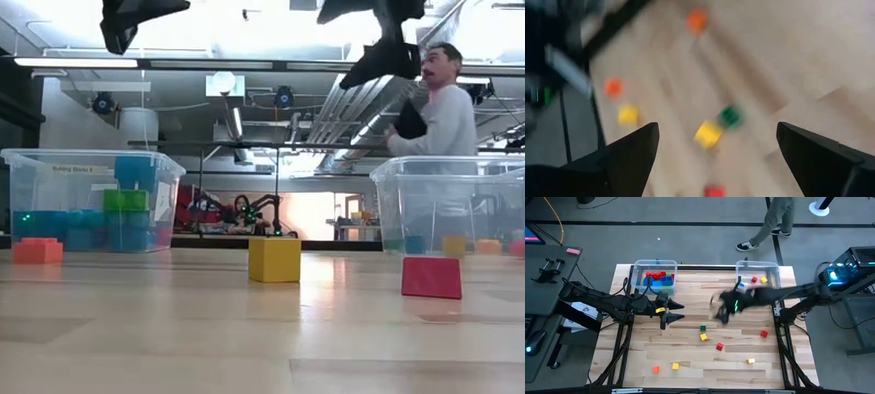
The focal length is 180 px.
I need to point straight at the yellow block near 708,134. How much left/right, how much up/down? Round it. Say it as you would aloud.
=> Left zero centimetres, down eleven centimetres.
How far should the hand move laterally to line up with the green block near 729,115? Round it. Say it as you would aloud.
=> Right three centimetres.
Please estimate how far the green block near 729,115 lies ahead of the gripper tips along its pointing axis. Round it. Say it as you would aloud.
=> Nineteen centimetres.
The yellow block near 708,134: still ahead of the fingertips after they advance 30 centimetres in the direction they face? (Y/N)
=> N.
